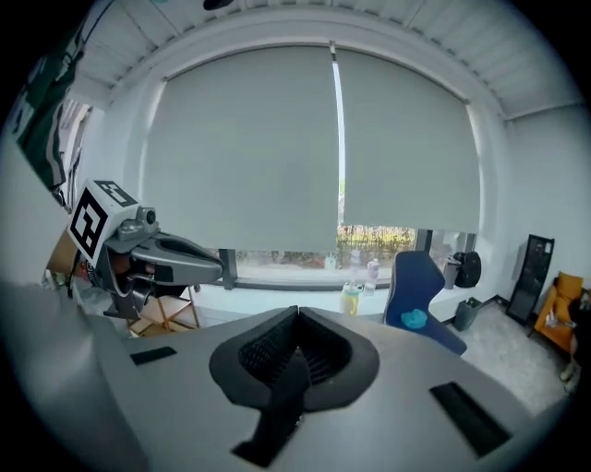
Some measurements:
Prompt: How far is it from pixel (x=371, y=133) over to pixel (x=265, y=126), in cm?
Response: Around 78.2 centimetres.

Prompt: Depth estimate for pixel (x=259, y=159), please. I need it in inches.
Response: Close to 34.5 inches.

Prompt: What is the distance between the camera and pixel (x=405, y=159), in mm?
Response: Close to 856 millimetres.

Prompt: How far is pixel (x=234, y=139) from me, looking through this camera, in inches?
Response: 33.5 inches, roughly.

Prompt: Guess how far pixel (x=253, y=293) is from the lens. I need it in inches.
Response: About 41.5 inches from the camera.

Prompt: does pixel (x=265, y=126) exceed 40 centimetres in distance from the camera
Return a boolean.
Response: true

